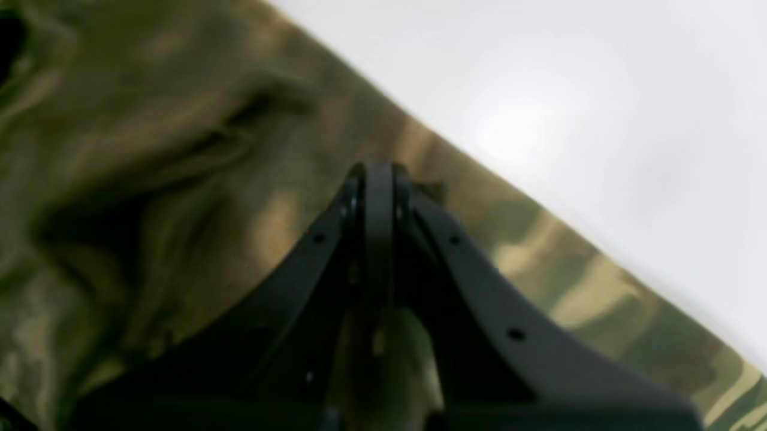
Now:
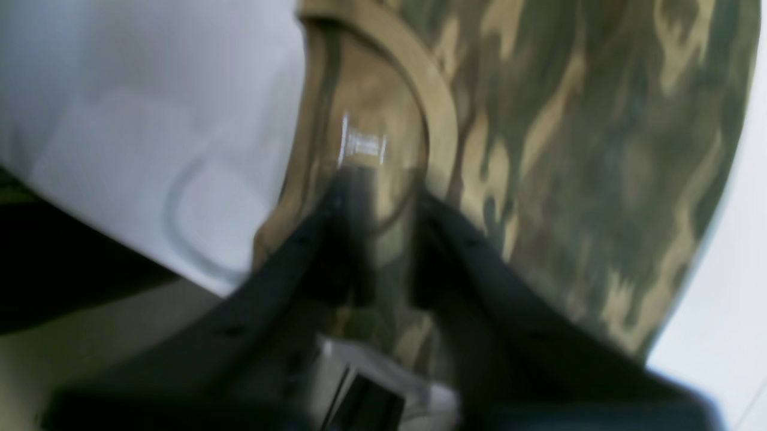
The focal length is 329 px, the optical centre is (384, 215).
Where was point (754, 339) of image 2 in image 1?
out of view
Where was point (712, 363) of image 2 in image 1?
out of view
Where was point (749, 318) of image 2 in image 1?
out of view
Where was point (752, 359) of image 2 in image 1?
out of view
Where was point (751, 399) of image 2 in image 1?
out of view
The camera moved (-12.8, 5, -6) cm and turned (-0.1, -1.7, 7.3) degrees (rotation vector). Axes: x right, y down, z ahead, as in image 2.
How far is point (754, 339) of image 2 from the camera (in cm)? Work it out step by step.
In image 1: out of view, so can't triangulate
Depth by eye ~ 17.7 cm
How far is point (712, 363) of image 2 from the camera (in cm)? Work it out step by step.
In image 1: out of view, so can't triangulate
Depth by eye ~ 18.4 cm
